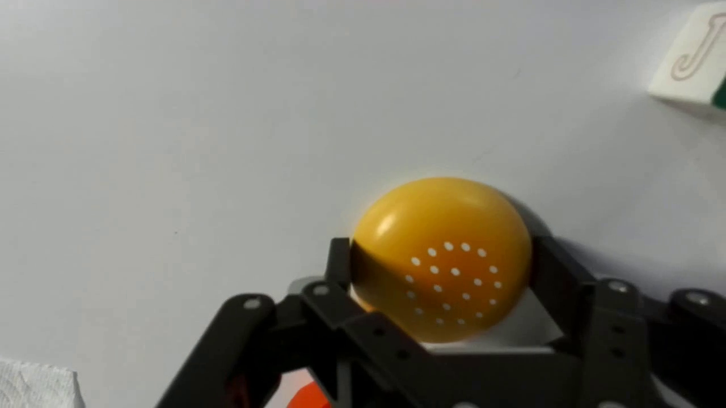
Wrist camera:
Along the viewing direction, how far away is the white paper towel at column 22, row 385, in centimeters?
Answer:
20.1
